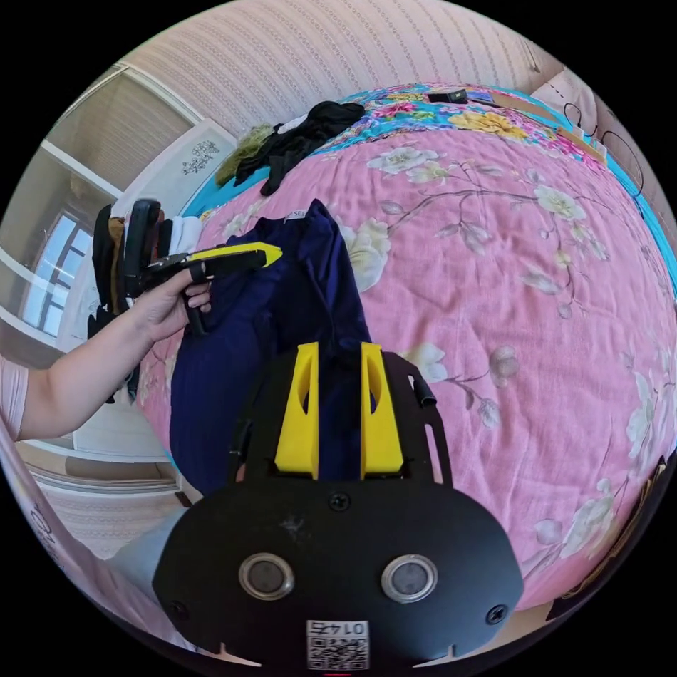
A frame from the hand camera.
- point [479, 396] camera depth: 14cm
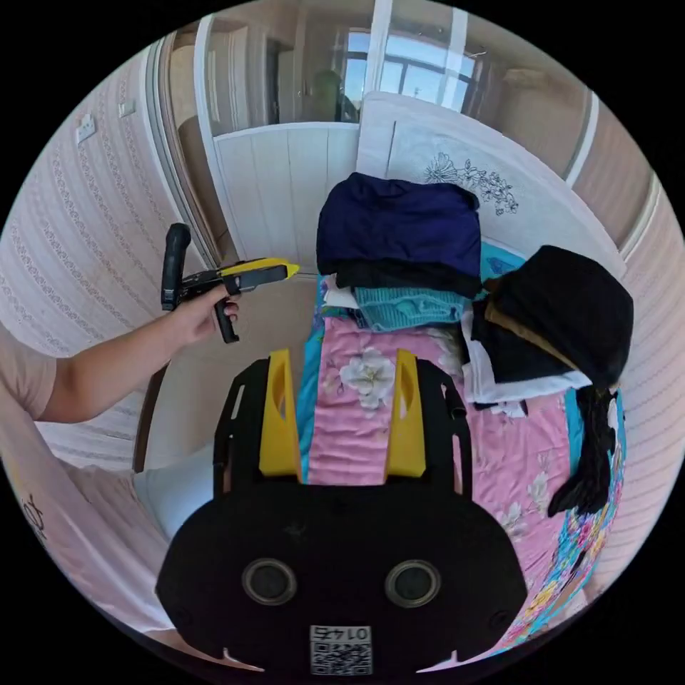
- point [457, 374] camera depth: 34cm
